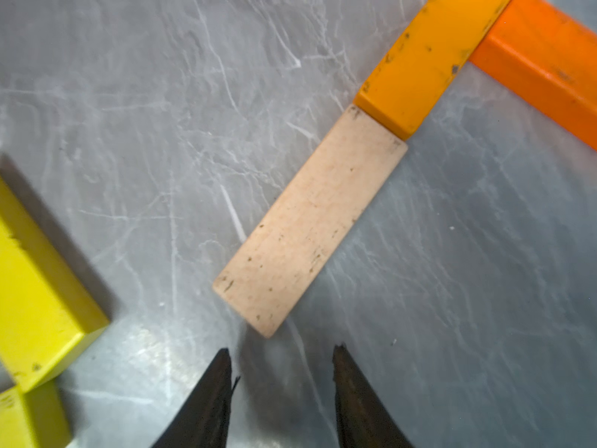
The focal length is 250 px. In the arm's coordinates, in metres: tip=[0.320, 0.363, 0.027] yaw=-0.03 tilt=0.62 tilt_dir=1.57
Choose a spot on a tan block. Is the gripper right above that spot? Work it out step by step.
Tan block: at (310, 217)
Spot straight below the gripper: (285, 351)
Error right in the image ≈ 0.010 m
Error up in the image ≈ 0.051 m
Image right, in the arm's axes = (cos(yaw), sin(yaw)) = (cos(-0.03), sin(-0.03)) = (1.000, -0.030)
Image up, in the arm's axes = (-sin(yaw), cos(yaw)) = (0.030, 1.000)
Move = error right · image right + error up · image up = 0.010 · (1.000, -0.030) + 0.051 · (0.030, 1.000) = (0.012, 0.051) m
Target = tip + move = (0.320, 0.363) + (0.012, 0.051) = (0.332, 0.414) m
Length of the move = √(0.012² + 0.051²) = 0.052 m
Lined up (within 0.02 m)? 0.052 ≥ 0.02, so no
